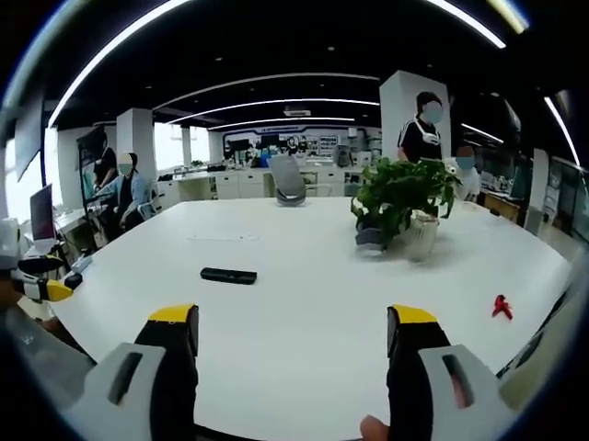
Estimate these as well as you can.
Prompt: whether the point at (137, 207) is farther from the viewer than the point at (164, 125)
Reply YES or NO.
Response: NO

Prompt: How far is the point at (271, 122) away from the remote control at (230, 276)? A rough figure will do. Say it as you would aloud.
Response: five hundred nineteen centimetres

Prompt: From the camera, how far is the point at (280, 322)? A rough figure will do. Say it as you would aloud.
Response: thirty-three centimetres

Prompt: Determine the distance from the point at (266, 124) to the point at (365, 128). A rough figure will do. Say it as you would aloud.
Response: two hundred sixty-nine centimetres

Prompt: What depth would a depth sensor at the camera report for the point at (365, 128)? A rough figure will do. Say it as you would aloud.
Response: four hundred fifty-two centimetres

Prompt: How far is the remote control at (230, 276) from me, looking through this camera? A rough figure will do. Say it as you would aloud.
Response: forty-five centimetres

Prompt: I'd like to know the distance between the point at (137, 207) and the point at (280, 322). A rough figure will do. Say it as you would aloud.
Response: two hundred eight centimetres

